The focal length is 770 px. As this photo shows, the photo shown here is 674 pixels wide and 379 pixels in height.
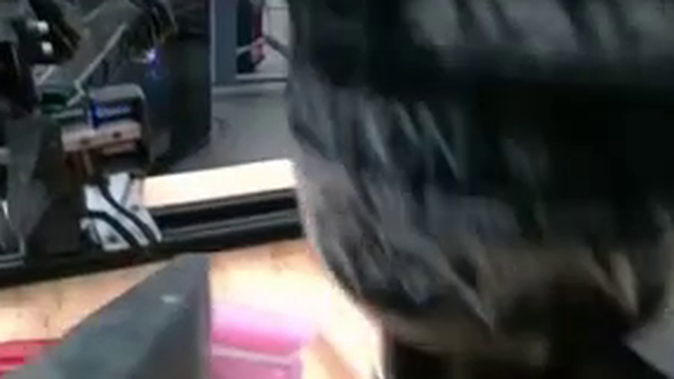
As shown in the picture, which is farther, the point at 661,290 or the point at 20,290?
the point at 20,290

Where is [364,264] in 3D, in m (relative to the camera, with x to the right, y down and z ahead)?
(0.002, 0.007, 0.070)

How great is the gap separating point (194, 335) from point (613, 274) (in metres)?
0.049

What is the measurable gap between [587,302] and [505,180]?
1.5 centimetres

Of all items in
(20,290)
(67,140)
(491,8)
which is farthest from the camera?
(20,290)

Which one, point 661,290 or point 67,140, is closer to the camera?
point 661,290

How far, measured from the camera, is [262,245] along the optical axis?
680 millimetres

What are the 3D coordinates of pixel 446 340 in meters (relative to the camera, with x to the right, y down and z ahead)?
(0.010, 0.014, 0.071)

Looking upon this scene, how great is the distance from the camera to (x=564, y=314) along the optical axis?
0.227ft

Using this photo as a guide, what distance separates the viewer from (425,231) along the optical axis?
0.214 feet

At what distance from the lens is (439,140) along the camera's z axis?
0.202 ft

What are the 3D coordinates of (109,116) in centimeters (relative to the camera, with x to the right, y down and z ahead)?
(-14.7, -4.7, 48.2)

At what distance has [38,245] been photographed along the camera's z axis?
0.608 m

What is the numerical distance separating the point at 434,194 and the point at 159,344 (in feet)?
0.106

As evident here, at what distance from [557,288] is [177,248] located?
0.606 m

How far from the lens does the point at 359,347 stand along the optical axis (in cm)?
54.9

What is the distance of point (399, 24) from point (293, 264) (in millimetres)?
599

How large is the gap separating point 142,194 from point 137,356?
678 millimetres

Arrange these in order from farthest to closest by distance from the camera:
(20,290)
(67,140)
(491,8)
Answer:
(20,290) > (67,140) > (491,8)

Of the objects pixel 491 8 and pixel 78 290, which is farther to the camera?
pixel 78 290

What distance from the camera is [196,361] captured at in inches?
3.72

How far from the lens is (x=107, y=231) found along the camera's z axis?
0.640m

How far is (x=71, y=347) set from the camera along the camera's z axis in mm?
73
